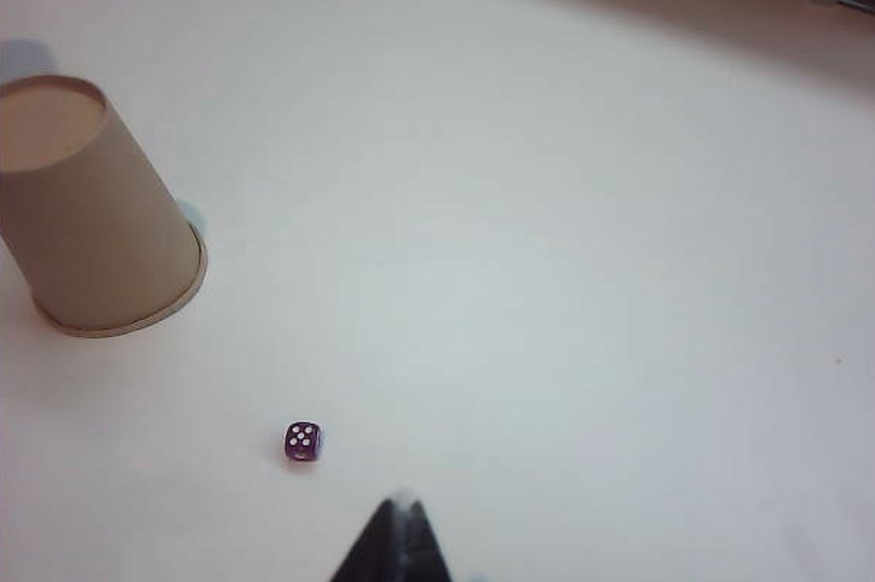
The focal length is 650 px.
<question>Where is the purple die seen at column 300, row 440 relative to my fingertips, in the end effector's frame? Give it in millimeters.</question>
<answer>57 left, 119 down, 118 forward</answer>
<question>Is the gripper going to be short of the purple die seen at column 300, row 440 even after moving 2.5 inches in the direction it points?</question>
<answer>Yes</answer>
